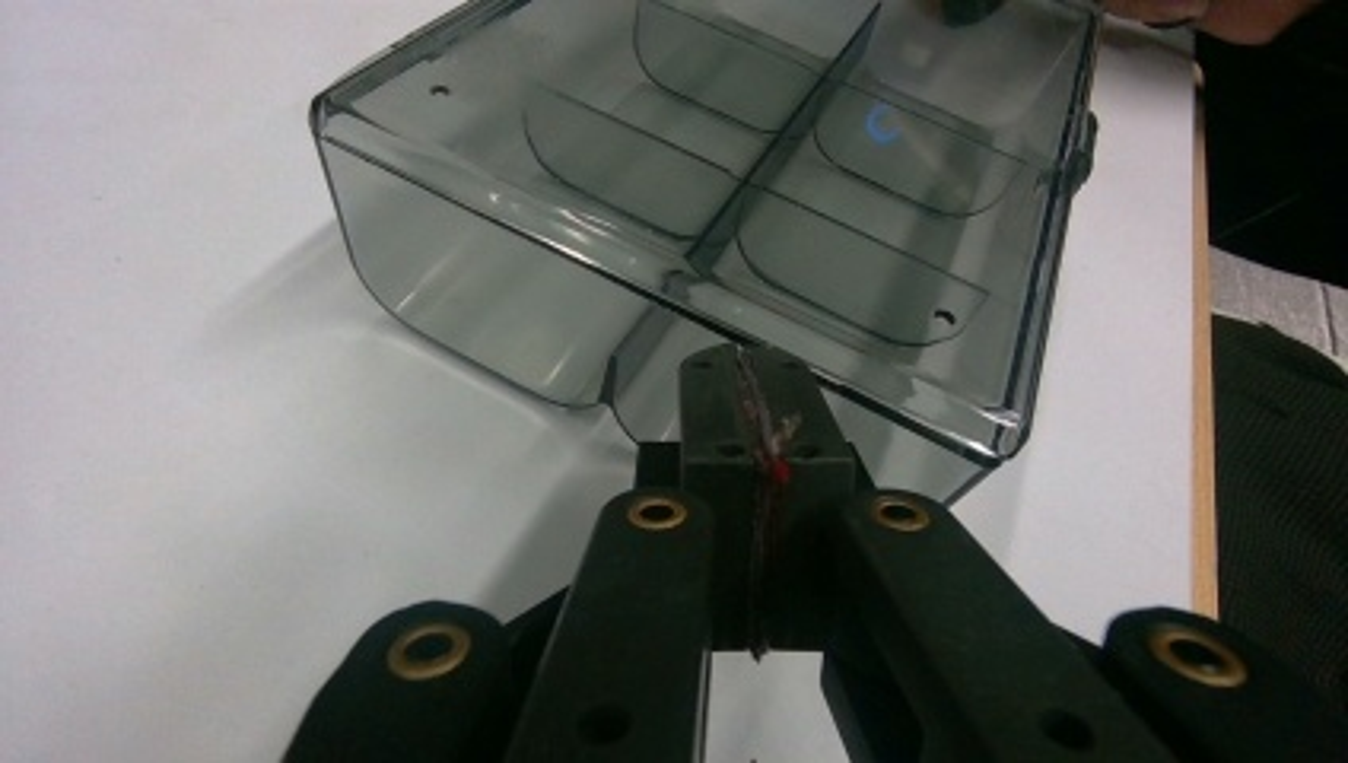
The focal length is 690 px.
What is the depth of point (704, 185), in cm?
19.3
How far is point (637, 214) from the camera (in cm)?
18.0
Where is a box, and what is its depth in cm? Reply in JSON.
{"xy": [646, 179], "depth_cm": 19.0}
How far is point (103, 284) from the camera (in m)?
0.143
